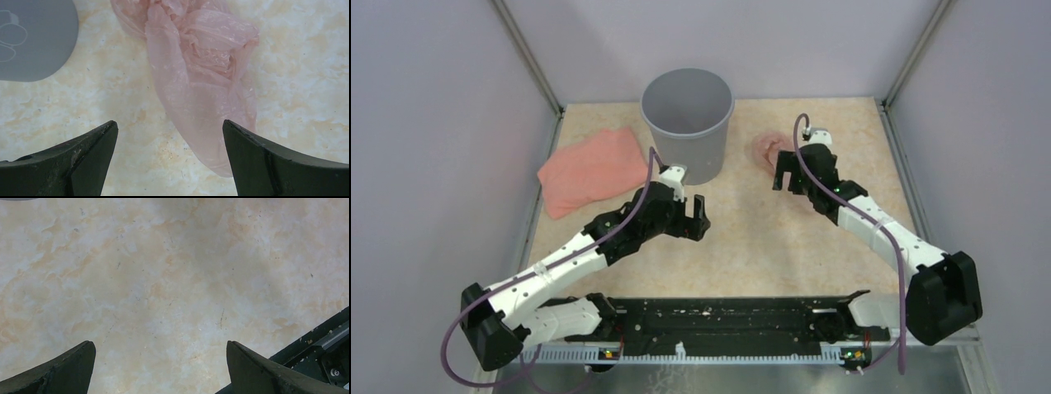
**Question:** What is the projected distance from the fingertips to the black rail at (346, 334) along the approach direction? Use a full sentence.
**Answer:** For the fingertips to be even with the black rail at (346, 334), the arm must advance 0.163 m.

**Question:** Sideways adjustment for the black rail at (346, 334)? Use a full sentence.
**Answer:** The left-right offset of the black rail at (346, 334) with respect to the end effector is 0.338 m to the right.

